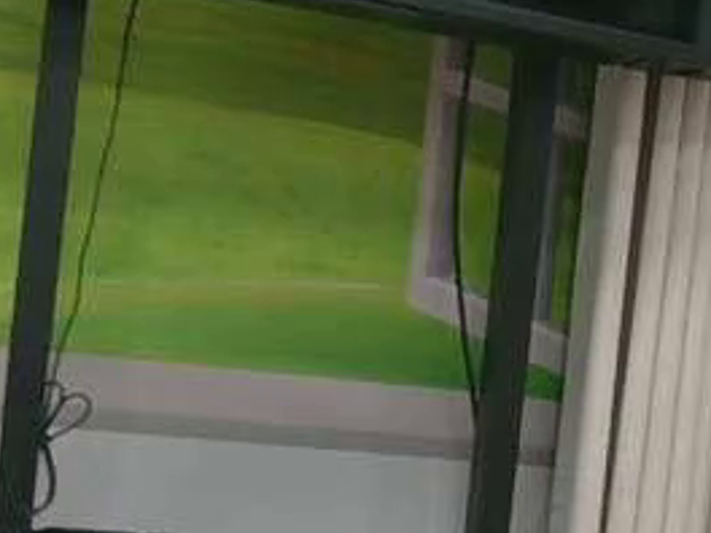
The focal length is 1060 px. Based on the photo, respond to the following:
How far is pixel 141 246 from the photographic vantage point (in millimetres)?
1200

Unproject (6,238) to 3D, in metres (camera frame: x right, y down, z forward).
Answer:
(-0.386, -0.031, 1.162)

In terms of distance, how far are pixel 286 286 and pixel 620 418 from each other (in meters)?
0.411

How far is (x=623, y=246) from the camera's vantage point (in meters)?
1.204

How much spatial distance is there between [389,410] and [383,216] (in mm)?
232

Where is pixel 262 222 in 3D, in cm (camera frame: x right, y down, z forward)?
(-10.9, -5.0, 123.6)

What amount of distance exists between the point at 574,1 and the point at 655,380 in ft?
1.393

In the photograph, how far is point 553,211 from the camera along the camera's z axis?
4.330 feet

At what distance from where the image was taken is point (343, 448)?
124.6cm

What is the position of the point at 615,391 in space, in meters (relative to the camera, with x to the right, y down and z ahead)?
(0.295, 0.144, 1.204)

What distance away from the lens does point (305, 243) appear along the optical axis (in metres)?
1.248

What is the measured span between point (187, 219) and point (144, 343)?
15.0 cm

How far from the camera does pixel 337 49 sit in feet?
4.166

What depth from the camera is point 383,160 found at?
1277mm

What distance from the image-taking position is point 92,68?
119.3cm

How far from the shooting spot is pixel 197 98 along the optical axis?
122.4cm

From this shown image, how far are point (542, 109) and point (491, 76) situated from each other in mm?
138

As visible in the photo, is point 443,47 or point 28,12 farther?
point 443,47

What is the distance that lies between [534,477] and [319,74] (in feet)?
1.823

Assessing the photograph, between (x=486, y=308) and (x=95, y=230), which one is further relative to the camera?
(x=486, y=308)
